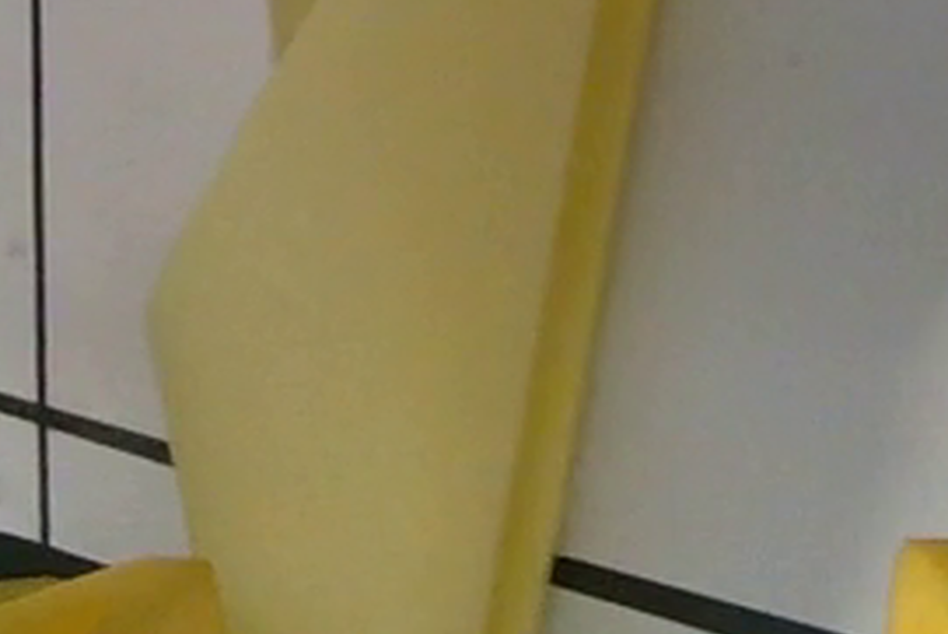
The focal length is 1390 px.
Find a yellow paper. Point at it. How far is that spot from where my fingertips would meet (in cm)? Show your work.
Where the fingertips would meet: pixel (547, 623), depth ≈ 9.3 cm
Yellow paper: pixel (383, 288), depth ≈ 16.3 cm
Ahead = object depth - fingertip depth = 16.3 - 9.3 = 7.0 cm
Right of the fingertips ≈ -1.8 cm
Down from the fingertips ≈ -1.4 cm
Distance = √(ahead² + right² + down²) = √(7.0² + (-1.8)² + (-1.4)²) = 7.4 cm
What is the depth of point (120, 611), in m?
0.08
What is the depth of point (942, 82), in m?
0.13
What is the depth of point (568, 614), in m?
0.17
